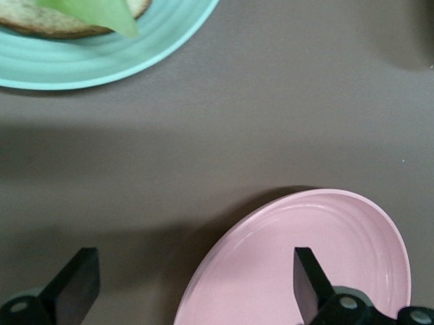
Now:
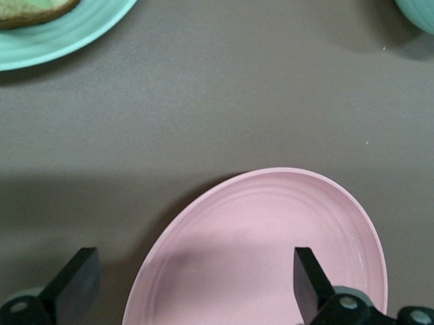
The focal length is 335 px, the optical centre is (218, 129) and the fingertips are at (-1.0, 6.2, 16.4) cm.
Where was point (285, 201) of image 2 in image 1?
[322, 217]
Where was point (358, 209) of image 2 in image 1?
[390, 226]
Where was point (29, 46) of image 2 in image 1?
[95, 58]
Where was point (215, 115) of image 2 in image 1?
[265, 131]
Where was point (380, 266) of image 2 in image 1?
[405, 279]
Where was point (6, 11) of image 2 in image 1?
[76, 23]
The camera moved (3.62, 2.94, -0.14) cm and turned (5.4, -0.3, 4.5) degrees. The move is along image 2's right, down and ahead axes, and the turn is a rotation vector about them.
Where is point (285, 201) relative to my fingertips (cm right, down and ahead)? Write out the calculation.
Match in image 1: (322, 217)
Lens distortion: small
With the camera's turn undone = (322, 217) rotated by (-5.4, 0.3, -4.5) degrees = (335, 243)
Shift in x = 335 − 285 = 50 px
Pixels from centre = 335 − 218 = 117 px
Depth = (focal length × move right − pixels from centre × move ahead) / shift = (335 × 3.62 − 117 × (-0.14)) / 50 = (1212.7 − (-16.38)) / 50 = 1229.08 / 50 = 24.6 cm
Right of the camera = (x − centre x) × depth / focal length = (285 − 218) × 24.6 / 335 = 4.9 cm
Down from the camera = (y − centre y) × depth / focal length = (201 − 129) × 24.6 / 335 = 5.3 cm
From the fingertips = (right, down, depth) − fingertips = (4.9, 5.3, 24.6) − (-1.0, 6.2, 16.4) = (5.9, -0.9, 8.2) cm
Is that point where the fingertips would close? no
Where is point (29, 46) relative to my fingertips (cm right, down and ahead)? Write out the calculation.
Match in image 1: (95, 58)
Lens distortion: small
With the camera's turn undone = (95, 58) rotated by (-5.4, 0.3, -4.5) degrees = (95, 100)
Shift in x = 95 − 29 = 66 px
Pixels from centre = 95 − 218 = -123 px
Depth = (focal length × move right − pixels from centre × move ahead) / shift = (335 × 3.62 − (-123) × (-0.14)) / 66 = (1212.7 − 17.22) / 66 = 1195.48 / 66 = 18.1 cm
Right of the camera = (x − centre x) × depth / focal length = (29 − 218) × 18.1 / 335 = -10.2 cm
Down from the camera = (y − centre y) × depth / focal length = (46 − 129) × 18.1 / 335 = -4.5 cm
From the fingertips = (right, down, depth) − fingertips = (-10.2, -4.5, 18.1) − (-1.0, 6.2, 16.4) = (-9.2, -10.7, 1.7) cm
Is that point where the fingertips would close? no
